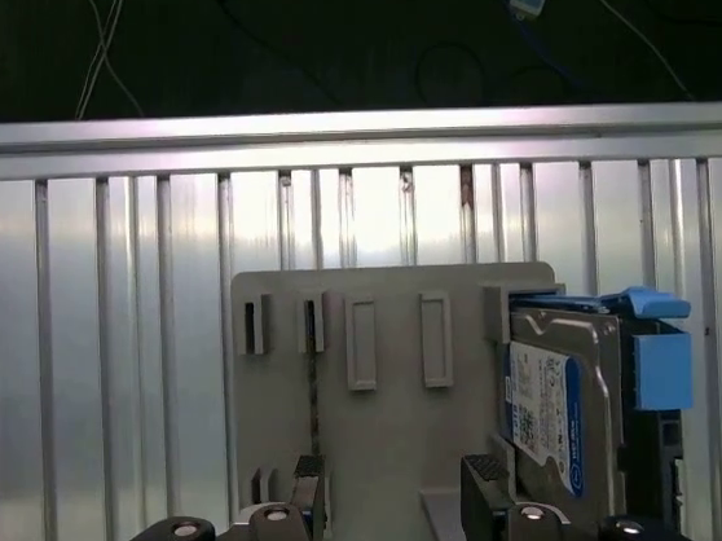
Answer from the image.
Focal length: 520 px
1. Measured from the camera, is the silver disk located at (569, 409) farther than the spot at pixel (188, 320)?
No.
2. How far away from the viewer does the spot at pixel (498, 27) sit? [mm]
1192 mm.
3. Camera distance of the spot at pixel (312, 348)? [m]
0.31 m.
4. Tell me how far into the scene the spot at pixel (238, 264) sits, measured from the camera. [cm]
33 cm.
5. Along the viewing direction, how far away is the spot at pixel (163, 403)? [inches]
13 in.
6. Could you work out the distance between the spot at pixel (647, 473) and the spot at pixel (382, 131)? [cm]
24 cm.
